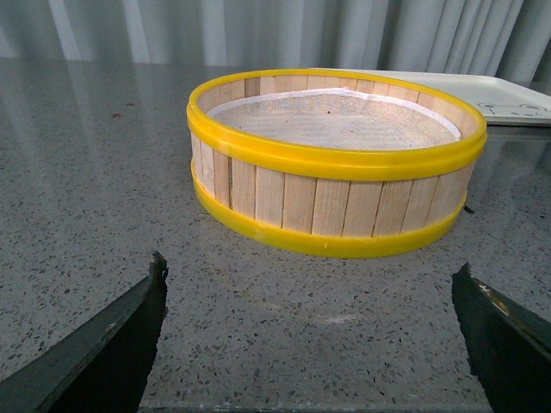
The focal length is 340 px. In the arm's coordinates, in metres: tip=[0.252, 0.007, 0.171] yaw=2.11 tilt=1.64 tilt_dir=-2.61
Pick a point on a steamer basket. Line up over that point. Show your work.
Steamer basket: at (295, 197)
Spot straight below the gripper: (294, 410)
Offset right in the image ~ 0.003 m
Offset up in the image ~ 0.090 m
Image right, in the arm's axes = (cos(yaw), sin(yaw)) = (cos(2.11), sin(2.11)) = (-0.513, 0.858)
Image up, in the arm's axes = (-sin(yaw), cos(yaw)) = (-0.858, -0.513)
Move = offset right * image right + offset up * image up = 0.003 * (-0.513, 0.858) + 0.090 * (-0.858, -0.513) = (-0.079, -0.044) m
New position = tip + move = (0.252, 0.007) + (-0.079, -0.044) = (0.173, -0.037) m
Length of the move = sqrt((-0.079)**2 + (-0.044)**2) = 0.090 m
Lined up before the move (within 0.02 m)? 0.090 >= 0.02, so no
